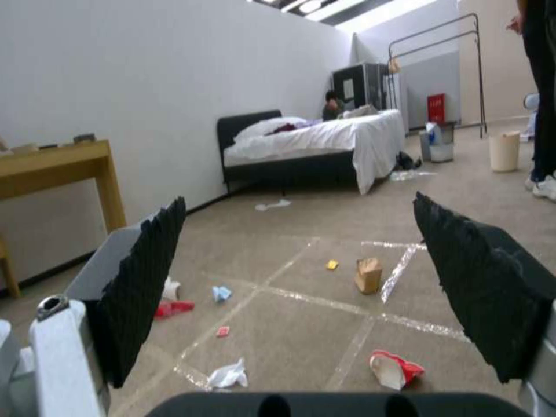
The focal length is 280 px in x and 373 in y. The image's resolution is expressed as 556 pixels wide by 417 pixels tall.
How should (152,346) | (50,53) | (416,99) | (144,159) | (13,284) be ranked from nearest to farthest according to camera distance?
(152,346) < (13,284) < (50,53) < (144,159) < (416,99)

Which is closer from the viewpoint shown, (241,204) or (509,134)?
(509,134)

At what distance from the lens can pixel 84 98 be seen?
2594 millimetres

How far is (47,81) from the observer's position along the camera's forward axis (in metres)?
2.40

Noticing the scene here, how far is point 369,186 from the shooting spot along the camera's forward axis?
267.4 cm

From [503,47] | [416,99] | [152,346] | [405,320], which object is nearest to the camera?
[405,320]

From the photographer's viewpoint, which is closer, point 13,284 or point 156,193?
point 13,284

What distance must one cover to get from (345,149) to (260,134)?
140.4 cm

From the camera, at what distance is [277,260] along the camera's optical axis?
176.7cm

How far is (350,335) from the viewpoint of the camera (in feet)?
3.42

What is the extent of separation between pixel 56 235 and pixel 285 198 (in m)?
2.17

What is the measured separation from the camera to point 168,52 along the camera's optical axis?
326.1 cm

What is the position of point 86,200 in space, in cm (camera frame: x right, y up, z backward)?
(-179.5, 4.9, -262.7)

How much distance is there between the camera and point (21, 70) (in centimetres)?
226.8

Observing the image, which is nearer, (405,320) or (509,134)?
(405,320)

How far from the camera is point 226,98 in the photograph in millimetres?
3915

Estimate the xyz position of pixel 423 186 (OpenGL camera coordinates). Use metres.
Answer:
(1.307, 0.146, -2.523)

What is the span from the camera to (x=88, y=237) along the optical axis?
261.9 centimetres

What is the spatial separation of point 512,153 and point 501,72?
3.90 metres

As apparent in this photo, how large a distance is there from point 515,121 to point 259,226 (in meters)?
5.08

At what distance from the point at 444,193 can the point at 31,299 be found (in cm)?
315.3

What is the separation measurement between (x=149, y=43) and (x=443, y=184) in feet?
10.40

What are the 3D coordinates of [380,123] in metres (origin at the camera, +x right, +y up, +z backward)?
(1.110, 0.688, -3.044)
